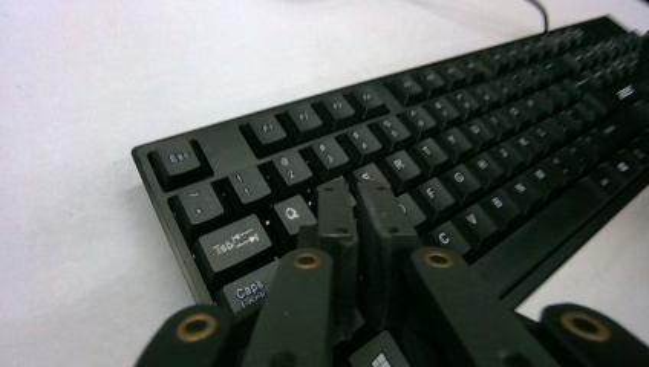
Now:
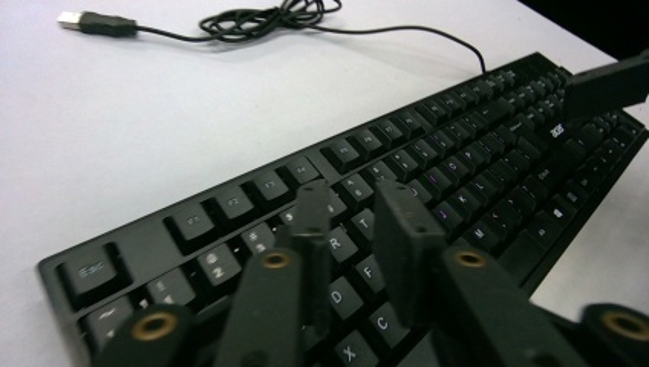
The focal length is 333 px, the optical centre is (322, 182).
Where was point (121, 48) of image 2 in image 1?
out of view
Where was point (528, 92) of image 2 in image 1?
[597, 51]
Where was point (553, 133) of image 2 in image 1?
[619, 95]
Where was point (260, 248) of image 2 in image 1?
[329, 160]
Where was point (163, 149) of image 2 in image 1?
[231, 74]
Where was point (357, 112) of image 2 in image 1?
[415, 59]
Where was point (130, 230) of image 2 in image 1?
[210, 131]
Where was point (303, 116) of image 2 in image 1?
[363, 58]
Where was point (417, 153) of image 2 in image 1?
[477, 96]
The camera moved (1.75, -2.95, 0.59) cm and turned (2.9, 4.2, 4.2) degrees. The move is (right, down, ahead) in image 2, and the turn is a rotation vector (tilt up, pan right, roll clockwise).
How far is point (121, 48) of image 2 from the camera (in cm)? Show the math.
In image 1: out of view, so can't triangulate
Depth by eye ≈ 22.2 cm
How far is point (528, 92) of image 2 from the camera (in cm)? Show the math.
In image 1: (597, 51)
Lens distortion: small
Corrected for the turn = (597, 51) rotated by (-2.9, -4.2, -4.2) degrees = (545, 59)
Disparity in y = 59 − 92 = -33 px
Pixels from centre = 59 − 182 = -123 px
Depth = (focal length × move down − pixels from centre × move ahead) ÷ disparity = (333 × (-2.95) − (-123) × 0.59) ÷ (-33) = (-982.35 − (-72.57)) ÷ (-33) = -909.78 ÷ (-33) = 27.6 cm
